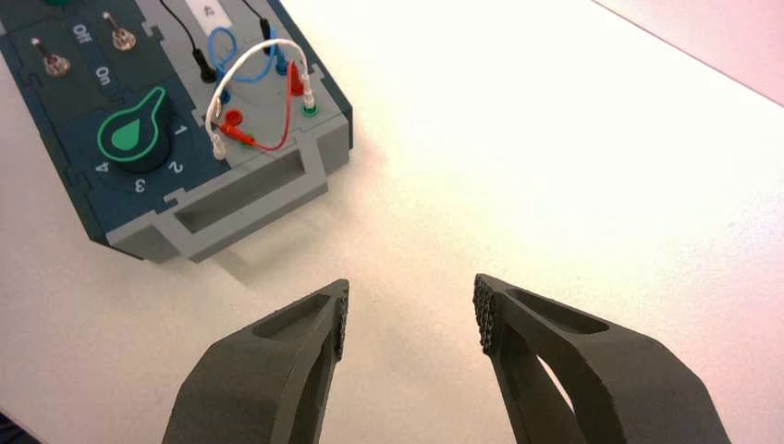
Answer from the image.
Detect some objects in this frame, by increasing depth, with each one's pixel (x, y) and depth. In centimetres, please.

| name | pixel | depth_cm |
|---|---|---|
| white cable | [218, 147] | 27.7 |
| gray control panel box | [75, 65] | 31.9 |
| black cable | [208, 75] | 32.1 |
| blue cable | [220, 67] | 32.6 |

